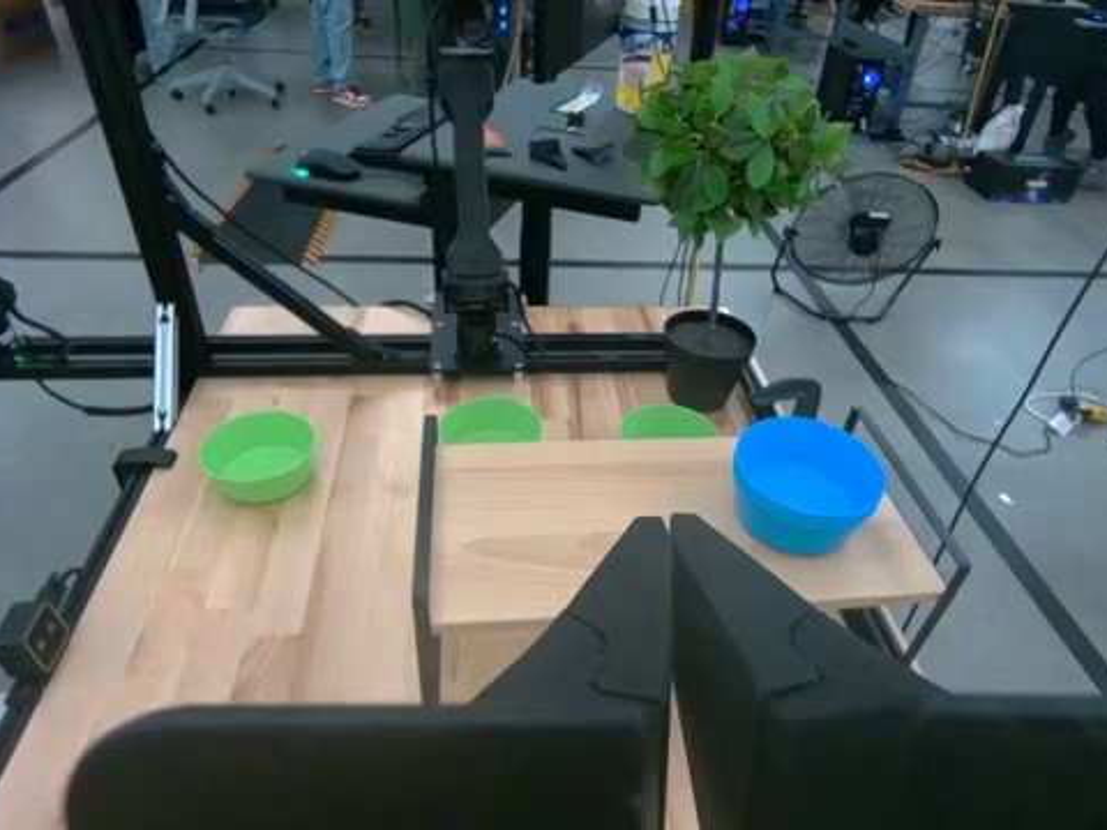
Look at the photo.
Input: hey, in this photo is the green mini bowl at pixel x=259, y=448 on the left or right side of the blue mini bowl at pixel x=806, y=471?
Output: left
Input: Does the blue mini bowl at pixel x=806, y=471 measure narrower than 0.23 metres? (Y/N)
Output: Y
